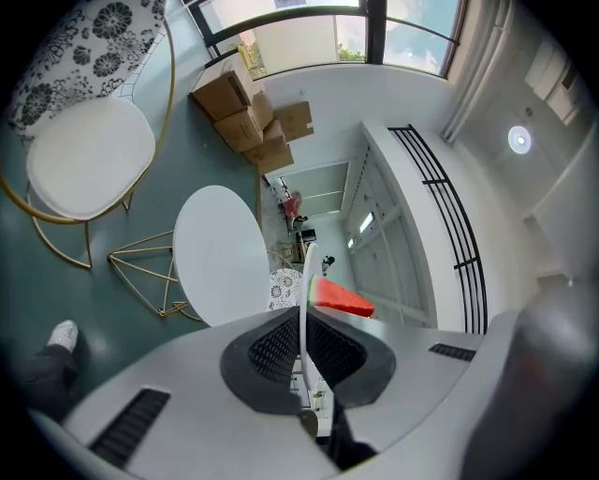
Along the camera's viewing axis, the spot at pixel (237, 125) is 1317 millimeters out.
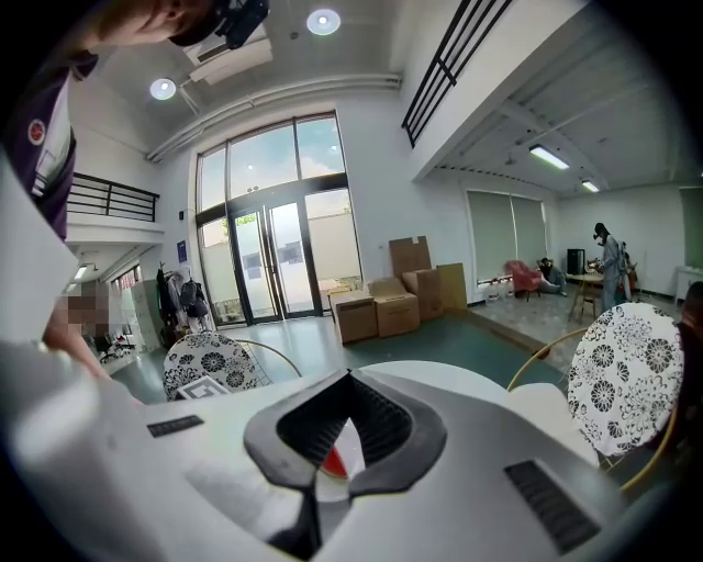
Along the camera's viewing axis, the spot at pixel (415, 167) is 2325 millimeters out.
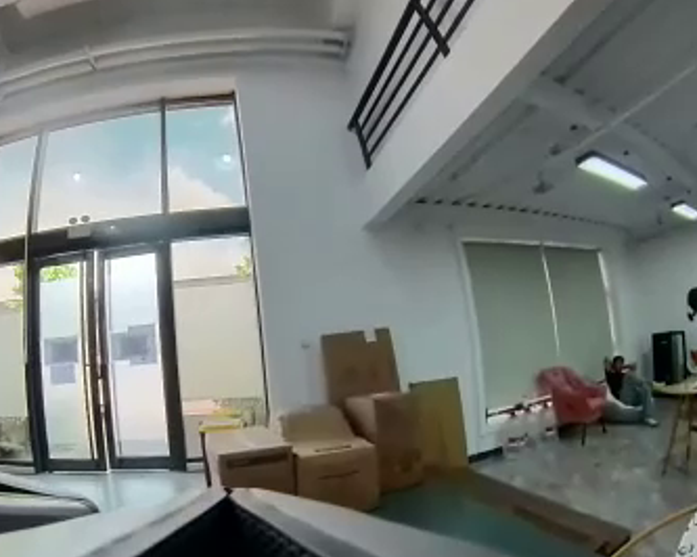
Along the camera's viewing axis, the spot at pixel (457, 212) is 3861 millimeters out.
